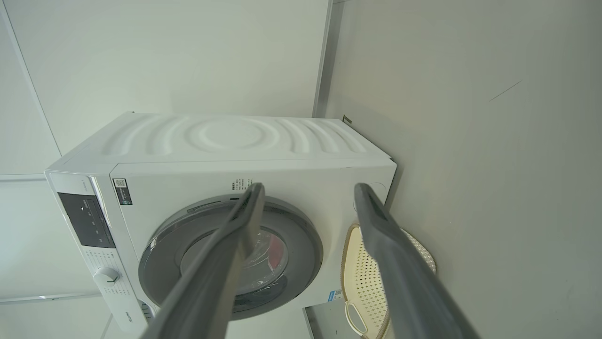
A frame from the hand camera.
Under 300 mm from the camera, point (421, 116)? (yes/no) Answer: No
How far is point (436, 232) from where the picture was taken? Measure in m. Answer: Maybe 0.552 m.
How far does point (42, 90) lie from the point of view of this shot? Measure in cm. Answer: Approximately 79.0 cm.
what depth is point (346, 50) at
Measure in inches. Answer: 38.3 in.
